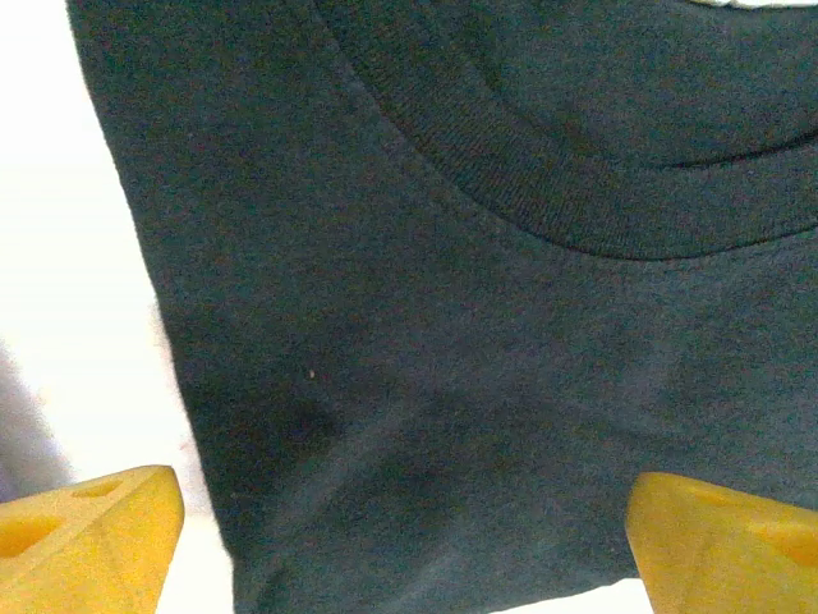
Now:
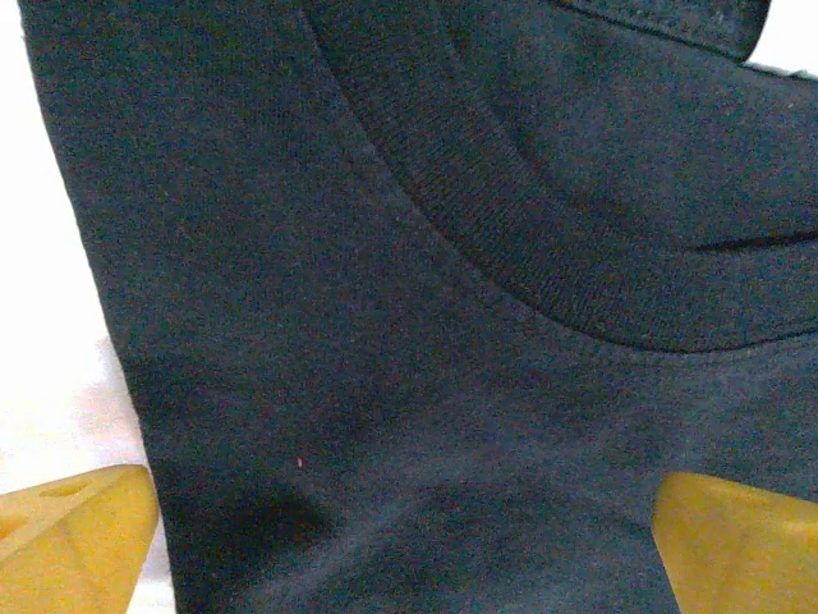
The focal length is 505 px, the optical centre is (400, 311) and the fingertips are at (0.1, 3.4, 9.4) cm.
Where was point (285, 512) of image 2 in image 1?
[304, 422]
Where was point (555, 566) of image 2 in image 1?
[547, 470]
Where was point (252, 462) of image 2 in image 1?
[271, 379]
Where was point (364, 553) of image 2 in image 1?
[375, 455]
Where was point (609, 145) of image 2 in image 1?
[566, 75]
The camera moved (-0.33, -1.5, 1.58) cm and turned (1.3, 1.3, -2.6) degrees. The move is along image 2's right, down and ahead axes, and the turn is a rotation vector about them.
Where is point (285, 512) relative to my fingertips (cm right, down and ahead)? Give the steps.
Match in image 1: (304, 422)
Lens distortion: small
With the camera's turn undone = (304, 422) rotated by (-1.3, -1.3, 2.6) degrees = (286, 430)
Parallax in y = 430 - 512 = -82 px
Pixels from centre = 430 - 311 = 119 px
Depth = (focal length * move down - pixels from centre * move ahead) / parallax = (505 * (-1.5) - 119 * 1.58) / (-82) = (-757.5 - 188.02) / (-82) = -945.52 / (-82) = 11.5 cm
Right of the camera = (x - centre x) * depth / focal length = (285 - 400) * 11.5 / 505 = -2.6 cm
Down from the camera = (y - centre y) * depth / focal length = (512 - 311) * 11.5 / 505 = 4.6 cm
From the fingertips = (right, down, depth) - fingertips = (-2.6, 4.6, 11.5) - (0.1, 3.4, 9.4) = (-2.7, 1.2, 2.1) cm
Between the fingers? no
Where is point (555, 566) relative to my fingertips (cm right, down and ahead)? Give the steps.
Match in image 1: (547, 470)
Lens distortion: small
With the camera's turn undone = (547, 470) rotated by (-1.3, -1.3, 2.6) degrees = (528, 488)
Parallax in y = 488 - 566 = -78 px
Pixels from centre = 488 - 311 = 177 px
Depth = (focal length * move down - pixels from centre * move ahead) / parallax = (505 * (-1.5) - 177 * 1.58) / (-78) = (-757.5 - 279.66) / (-78) = -1037.16 / (-78) = 13.3 cm
Right of the camera = (x - centre x) * depth / focal length = (555 - 400) * 13.3 / 505 = 4.1 cm
Down from the camera = (y - centre y) * depth / focal length = (566 - 311) * 13.3 / 505 = 6.7 cm
From the fingertips = (right, down, depth) - fingertips = (4.1, 6.7, 13.3) - (0.1, 3.4, 9.4) = (4.0, 3.3, 3.9) cm
Between the fingers? no
